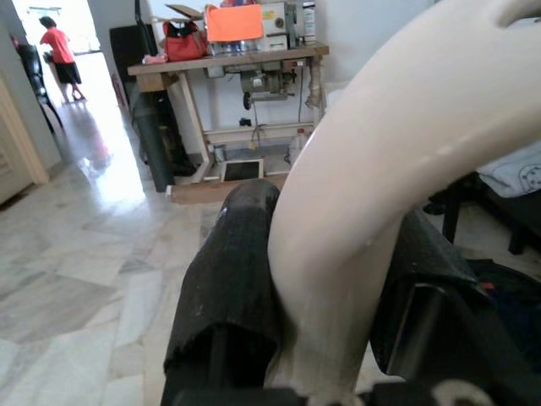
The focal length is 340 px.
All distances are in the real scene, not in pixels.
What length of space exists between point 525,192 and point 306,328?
90.6 cm

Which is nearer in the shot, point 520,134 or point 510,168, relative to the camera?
point 520,134

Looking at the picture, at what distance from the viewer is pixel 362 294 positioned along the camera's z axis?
0.061 metres

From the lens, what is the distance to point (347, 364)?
0.070m

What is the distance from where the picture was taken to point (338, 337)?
0.213ft

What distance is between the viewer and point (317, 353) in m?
0.066

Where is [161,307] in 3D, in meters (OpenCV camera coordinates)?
(-0.391, 0.384, 1.191)

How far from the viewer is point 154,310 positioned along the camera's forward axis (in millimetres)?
1183

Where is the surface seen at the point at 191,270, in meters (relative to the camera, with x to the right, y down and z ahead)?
(-0.016, 0.015, 0.069)

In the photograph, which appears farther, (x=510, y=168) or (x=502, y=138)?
(x=510, y=168)

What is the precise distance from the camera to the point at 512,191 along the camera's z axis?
0.789 meters

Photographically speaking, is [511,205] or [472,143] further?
[511,205]

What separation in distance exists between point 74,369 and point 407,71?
124.4 centimetres

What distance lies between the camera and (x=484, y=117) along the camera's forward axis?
0.185 ft

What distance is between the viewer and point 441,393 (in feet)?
0.233

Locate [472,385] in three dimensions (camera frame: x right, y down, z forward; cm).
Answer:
(4.1, 3.9, 7.1)

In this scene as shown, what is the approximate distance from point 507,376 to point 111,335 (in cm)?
125.5

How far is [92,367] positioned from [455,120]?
1.215 meters

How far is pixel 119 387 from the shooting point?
93.7cm

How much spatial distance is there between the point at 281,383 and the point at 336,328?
0.62 inches
